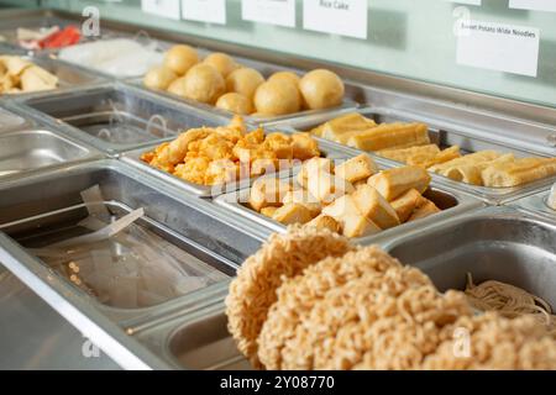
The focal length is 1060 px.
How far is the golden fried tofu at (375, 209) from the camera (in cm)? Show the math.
Opposite edges: (356, 187), (393, 226)
True span ≈ 3.7 cm
Span in the image = √((393 - 356)² + (226 - 187)²) = 54 px
Distance from the camera = focal length · true span / span in the image = 1060 · 3.7 / 54 = 72.6 cm
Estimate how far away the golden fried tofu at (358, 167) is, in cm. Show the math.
Opposite edges: (335, 176), (373, 159)
True span ≈ 3.0 cm
Span in the image = √((373 - 335)² + (176 - 159)²) = 42 px
Distance from the camera = focal length · true span / span in the image = 1060 · 3.0 / 42 = 75.7 cm
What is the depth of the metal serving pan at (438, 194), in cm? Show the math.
Opposite edges: (228, 210), (484, 204)
True span ≈ 18.5 cm
Span in the image = √((484 - 228)² + (210 - 204)²) = 256 px
Distance from the camera = focal length · true span / span in the image = 1060 · 18.5 / 256 = 76.6 cm
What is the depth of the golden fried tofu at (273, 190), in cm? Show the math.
Opposite edges: (250, 189), (290, 189)
True span ≈ 3.0 cm
Span in the image = 290 - 250 = 40 px
Distance from the camera = focal length · true span / span in the image = 1060 · 3.0 / 40 = 79.5 cm
